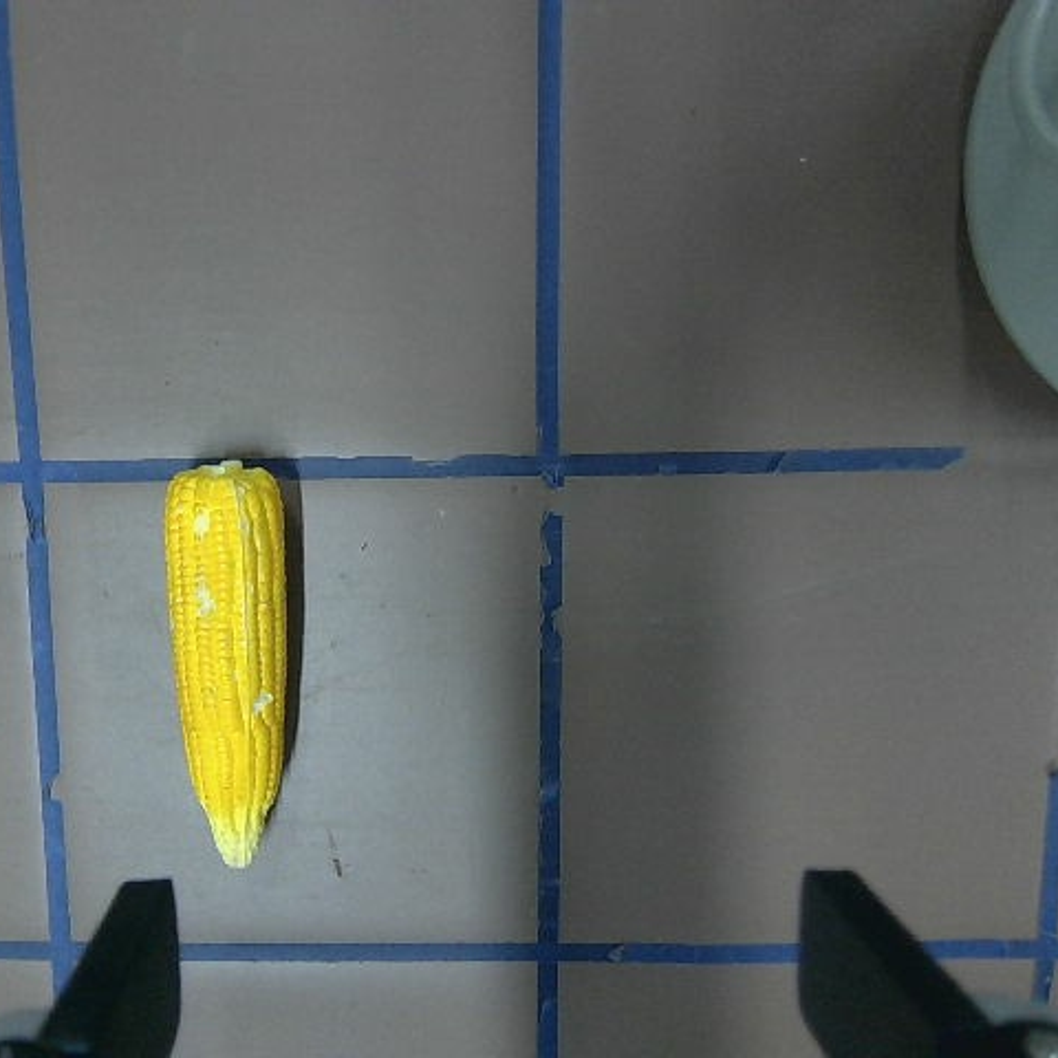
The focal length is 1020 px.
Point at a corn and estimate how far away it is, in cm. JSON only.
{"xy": [225, 556], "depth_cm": 42.7}
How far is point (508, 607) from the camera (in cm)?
47.5
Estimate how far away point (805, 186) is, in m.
0.442
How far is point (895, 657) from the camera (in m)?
0.472
